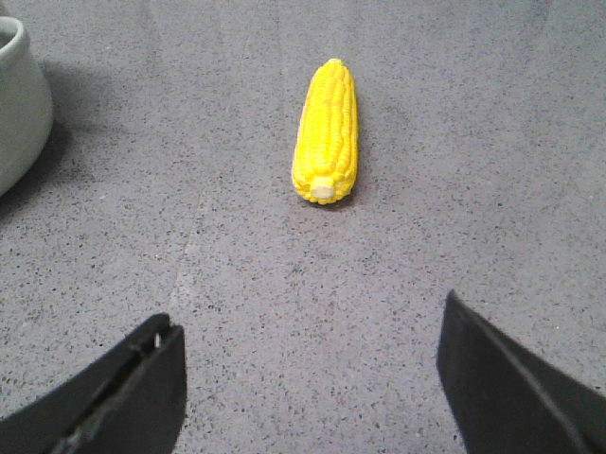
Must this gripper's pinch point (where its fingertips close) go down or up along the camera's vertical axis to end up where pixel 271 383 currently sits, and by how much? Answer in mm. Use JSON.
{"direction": "down", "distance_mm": 68}

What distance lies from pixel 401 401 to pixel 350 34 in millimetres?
425

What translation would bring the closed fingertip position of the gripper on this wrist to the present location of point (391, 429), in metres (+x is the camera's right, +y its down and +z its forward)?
(0.048, 0.087, 0.144)

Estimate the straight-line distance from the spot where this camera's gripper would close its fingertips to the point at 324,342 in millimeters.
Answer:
185

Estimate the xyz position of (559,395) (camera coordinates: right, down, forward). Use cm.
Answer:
(4.1, 2.8, 7.4)

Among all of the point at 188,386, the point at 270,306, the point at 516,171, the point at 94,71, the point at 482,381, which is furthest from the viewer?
the point at 94,71

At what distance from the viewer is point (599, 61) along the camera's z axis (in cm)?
50.1

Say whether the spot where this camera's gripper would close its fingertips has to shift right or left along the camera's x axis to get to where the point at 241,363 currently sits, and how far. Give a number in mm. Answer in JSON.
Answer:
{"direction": "left", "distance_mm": 39}

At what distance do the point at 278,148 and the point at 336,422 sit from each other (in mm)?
238

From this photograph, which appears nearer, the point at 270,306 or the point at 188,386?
the point at 188,386

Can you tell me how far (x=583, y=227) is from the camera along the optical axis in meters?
0.352

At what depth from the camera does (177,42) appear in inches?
21.39

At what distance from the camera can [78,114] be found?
455 mm

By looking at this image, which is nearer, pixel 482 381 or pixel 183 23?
pixel 482 381

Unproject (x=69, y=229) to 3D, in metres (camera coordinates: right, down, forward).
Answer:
(-0.176, 0.010, 0.359)

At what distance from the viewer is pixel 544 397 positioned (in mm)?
73

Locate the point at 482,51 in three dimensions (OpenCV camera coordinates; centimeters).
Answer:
(20.2, -18.2, 52.0)

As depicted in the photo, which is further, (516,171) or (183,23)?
(183,23)

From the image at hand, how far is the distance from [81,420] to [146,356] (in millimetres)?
23

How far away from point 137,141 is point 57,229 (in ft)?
0.362

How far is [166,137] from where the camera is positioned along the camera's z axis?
0.431 m

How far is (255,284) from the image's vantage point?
1.064ft

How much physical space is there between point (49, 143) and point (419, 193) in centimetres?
33.1

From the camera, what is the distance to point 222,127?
44.0 cm

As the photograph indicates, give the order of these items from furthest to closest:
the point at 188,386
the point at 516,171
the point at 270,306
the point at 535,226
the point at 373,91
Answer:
the point at 373,91 → the point at 516,171 → the point at 535,226 → the point at 270,306 → the point at 188,386

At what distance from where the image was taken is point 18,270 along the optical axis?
335 mm

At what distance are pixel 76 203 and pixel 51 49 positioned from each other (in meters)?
0.262
